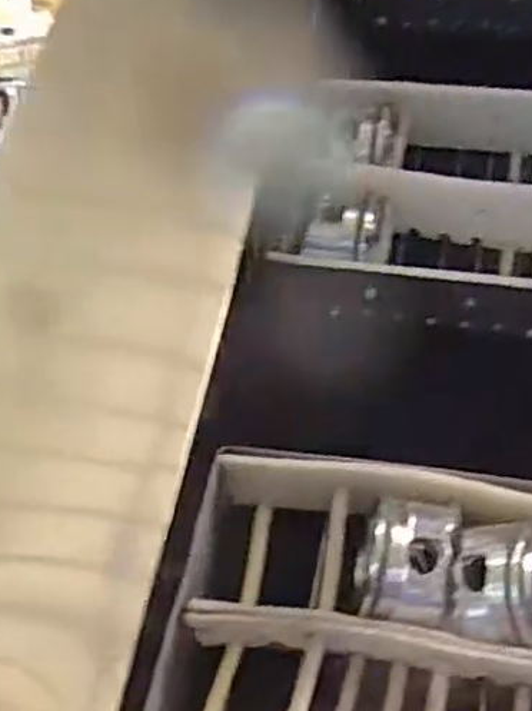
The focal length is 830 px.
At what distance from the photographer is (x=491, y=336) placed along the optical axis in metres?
0.703

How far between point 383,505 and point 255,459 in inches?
4.26

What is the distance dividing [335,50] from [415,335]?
39.6 centimetres

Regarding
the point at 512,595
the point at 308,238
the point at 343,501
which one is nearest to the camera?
the point at 512,595

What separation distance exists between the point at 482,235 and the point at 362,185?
119 millimetres

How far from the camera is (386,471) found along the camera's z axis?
57.8cm

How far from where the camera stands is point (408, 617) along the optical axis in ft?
1.658

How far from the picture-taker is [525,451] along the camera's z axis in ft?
2.341

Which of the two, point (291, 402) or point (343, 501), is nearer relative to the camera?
point (343, 501)

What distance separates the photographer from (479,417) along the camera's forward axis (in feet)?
2.346

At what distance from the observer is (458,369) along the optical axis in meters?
0.710

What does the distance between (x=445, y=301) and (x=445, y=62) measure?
1.161 feet

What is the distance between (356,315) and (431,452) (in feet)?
0.453

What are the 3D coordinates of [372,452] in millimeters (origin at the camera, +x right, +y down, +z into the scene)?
(93, 85, 718)

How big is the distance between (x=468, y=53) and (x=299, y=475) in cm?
55.6

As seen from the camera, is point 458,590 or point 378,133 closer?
point 458,590

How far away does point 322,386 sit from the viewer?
71.3 centimetres

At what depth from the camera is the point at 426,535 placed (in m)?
0.515

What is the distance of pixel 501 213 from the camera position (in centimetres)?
73.6

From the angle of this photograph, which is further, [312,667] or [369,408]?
[369,408]

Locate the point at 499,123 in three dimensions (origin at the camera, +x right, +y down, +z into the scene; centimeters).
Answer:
(21.5, -21.1, 77.2)

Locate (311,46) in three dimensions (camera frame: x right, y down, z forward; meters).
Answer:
(0.052, -0.334, 0.950)

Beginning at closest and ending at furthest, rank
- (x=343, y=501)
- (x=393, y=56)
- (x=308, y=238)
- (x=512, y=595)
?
1. (x=512, y=595)
2. (x=343, y=501)
3. (x=308, y=238)
4. (x=393, y=56)
